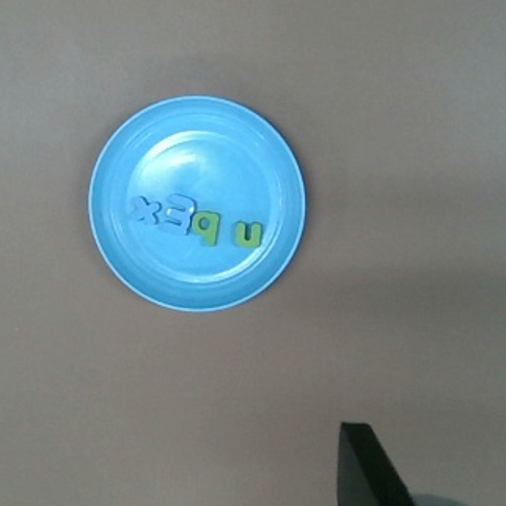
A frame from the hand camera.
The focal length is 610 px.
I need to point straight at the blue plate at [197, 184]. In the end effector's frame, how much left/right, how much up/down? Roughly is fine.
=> Shift 1 centimetre to the right and 7 centimetres up.
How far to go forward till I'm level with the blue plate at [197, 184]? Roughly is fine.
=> 42 centimetres ahead.
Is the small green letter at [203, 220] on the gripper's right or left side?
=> Right.
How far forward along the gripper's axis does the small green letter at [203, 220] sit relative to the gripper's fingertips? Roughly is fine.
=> The small green letter at [203, 220]: 42 centimetres.
